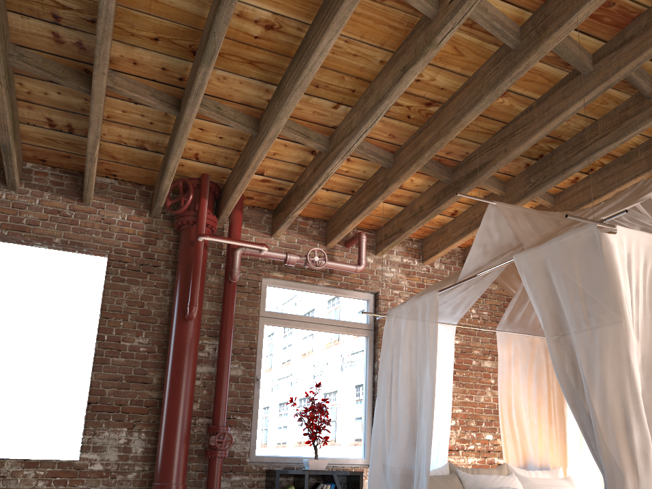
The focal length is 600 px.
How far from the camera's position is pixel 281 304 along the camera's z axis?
6015 mm

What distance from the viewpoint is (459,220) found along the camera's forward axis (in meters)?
6.16

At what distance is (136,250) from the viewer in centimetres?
554

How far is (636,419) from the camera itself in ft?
8.53

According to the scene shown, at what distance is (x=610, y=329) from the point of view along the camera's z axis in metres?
2.76

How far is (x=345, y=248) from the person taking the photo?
21.0 feet

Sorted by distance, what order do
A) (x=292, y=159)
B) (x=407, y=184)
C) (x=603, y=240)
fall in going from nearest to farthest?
(x=603, y=240) → (x=292, y=159) → (x=407, y=184)

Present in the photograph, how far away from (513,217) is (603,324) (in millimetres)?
1225

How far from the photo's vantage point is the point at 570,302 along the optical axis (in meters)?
3.00

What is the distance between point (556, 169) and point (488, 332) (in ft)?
8.04

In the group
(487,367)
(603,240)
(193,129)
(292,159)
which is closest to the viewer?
(603,240)

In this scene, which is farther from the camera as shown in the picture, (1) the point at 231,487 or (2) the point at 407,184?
(2) the point at 407,184

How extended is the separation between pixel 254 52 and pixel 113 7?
96 centimetres

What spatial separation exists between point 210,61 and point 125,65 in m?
0.81

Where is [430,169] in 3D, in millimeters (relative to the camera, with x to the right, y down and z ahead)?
(886, -631, 5164)

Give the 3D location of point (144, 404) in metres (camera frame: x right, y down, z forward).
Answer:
(-1.57, 1.38, 5.15)

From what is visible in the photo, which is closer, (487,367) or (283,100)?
(283,100)

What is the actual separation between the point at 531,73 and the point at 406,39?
0.95 m

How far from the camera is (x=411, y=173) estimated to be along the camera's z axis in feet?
16.0

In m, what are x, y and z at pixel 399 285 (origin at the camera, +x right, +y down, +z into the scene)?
(0.80, 0.45, 6.51)

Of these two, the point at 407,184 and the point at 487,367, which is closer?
the point at 407,184

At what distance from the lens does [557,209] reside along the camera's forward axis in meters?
5.68

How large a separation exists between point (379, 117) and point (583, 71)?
53.1 inches
